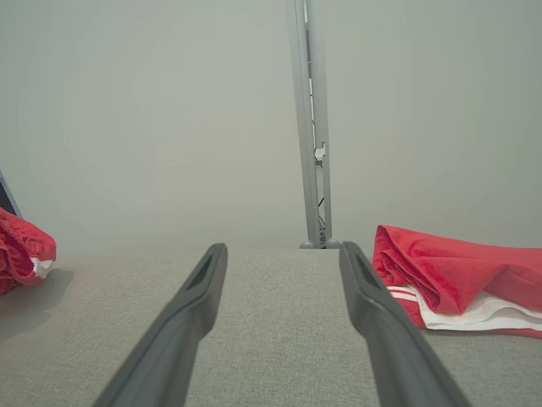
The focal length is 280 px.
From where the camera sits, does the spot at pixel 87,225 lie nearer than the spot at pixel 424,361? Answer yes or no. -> no
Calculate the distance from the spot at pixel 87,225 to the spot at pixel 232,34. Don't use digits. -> twenty-nine inches
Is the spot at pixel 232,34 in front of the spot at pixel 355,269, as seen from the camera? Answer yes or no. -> no
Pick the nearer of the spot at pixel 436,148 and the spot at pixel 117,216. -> the spot at pixel 436,148
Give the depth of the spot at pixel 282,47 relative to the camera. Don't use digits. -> twenty-five inches
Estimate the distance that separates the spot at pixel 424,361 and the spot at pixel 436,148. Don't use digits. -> twenty-seven inches
